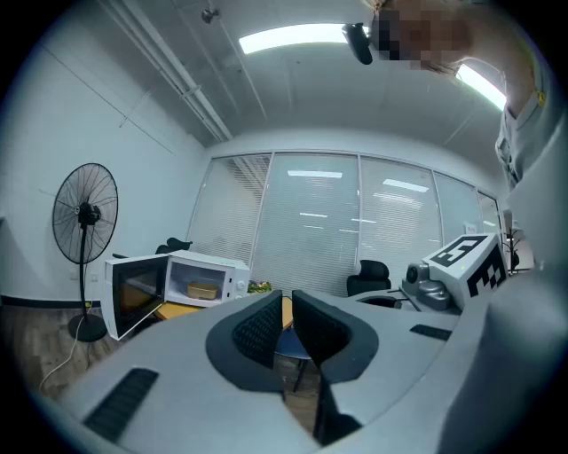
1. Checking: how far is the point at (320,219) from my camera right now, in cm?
Around 133.3 centimetres.
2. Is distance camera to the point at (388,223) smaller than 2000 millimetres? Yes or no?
Yes.
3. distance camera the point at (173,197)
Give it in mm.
Around 1560 millimetres.
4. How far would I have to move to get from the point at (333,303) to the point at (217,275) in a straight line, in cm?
Around 94.2 centimetres.
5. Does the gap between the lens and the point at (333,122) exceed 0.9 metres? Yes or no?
Yes.
